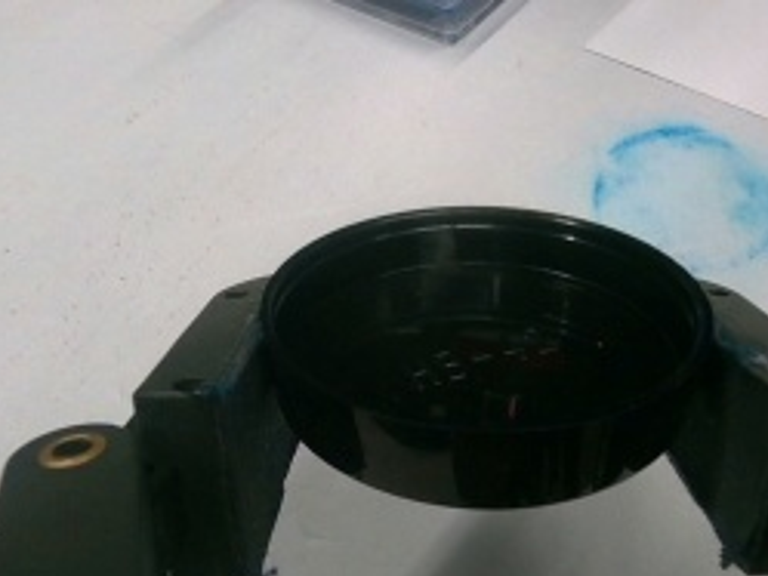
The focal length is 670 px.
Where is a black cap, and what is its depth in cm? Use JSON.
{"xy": [485, 361], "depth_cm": 10.2}
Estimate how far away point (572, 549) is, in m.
0.127
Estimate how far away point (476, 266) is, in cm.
10.9
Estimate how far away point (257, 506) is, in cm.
8.4
